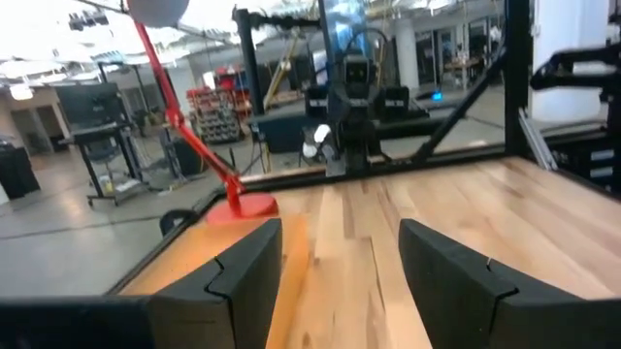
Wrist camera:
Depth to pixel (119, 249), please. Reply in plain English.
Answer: Along the camera's viewing axis, pixel (119, 249) is 213 cm out.
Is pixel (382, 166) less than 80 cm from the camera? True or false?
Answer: true
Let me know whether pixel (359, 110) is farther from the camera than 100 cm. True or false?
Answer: false
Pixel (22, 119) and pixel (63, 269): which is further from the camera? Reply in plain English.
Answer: Of pixel (22, 119) and pixel (63, 269), the camera is farther from pixel (22, 119).
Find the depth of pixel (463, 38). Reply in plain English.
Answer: The distance from the camera to pixel (463, 38) is 317 cm.
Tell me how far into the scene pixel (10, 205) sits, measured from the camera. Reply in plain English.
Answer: The estimated depth of pixel (10, 205) from the camera is 340 cm.
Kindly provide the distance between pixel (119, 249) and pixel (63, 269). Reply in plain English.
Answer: Going straight from pixel (119, 249) to pixel (63, 269) covers 34 cm.
